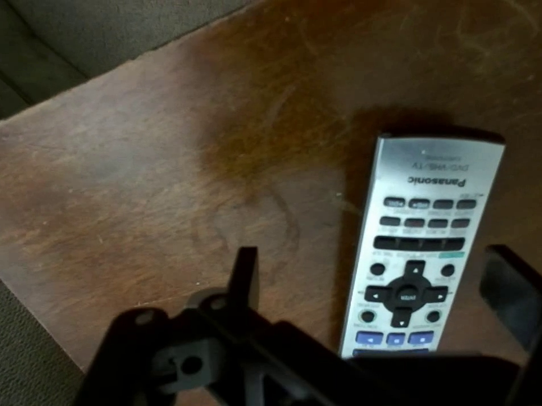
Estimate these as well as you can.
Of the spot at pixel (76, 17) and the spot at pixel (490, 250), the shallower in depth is the spot at pixel (490, 250).
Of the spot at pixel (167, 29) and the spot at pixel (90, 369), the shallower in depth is the spot at pixel (90, 369).
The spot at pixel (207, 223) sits twenty centimetres from the camera.
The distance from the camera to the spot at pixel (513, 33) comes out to seventeen centimetres.
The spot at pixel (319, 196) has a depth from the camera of twenty centimetres.
